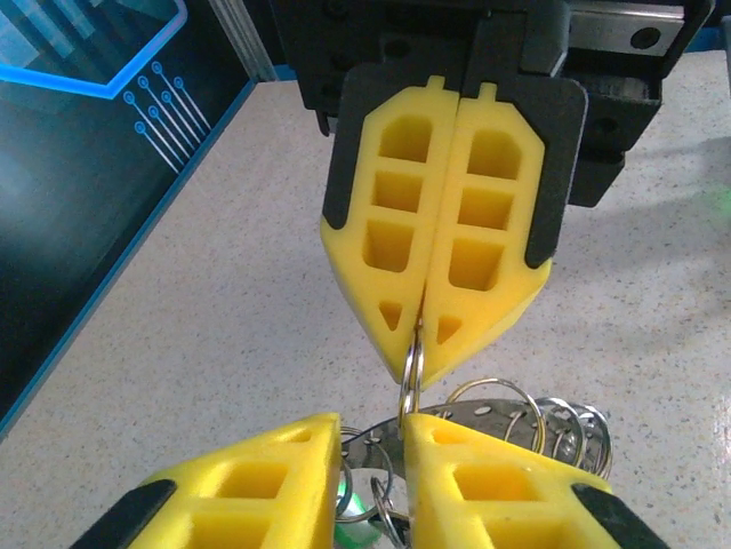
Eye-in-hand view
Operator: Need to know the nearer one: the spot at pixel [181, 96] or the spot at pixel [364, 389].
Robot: The nearer one is the spot at pixel [364, 389].
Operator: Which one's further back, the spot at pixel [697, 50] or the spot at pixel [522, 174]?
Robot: Looks like the spot at pixel [697, 50].
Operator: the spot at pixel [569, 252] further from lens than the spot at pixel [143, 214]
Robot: No.
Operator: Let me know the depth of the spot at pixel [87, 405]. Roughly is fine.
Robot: Depth: 50cm.
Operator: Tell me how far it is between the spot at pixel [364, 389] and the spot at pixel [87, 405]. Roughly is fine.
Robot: It's about 33cm.
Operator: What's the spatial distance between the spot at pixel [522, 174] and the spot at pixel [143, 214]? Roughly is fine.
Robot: ~71cm
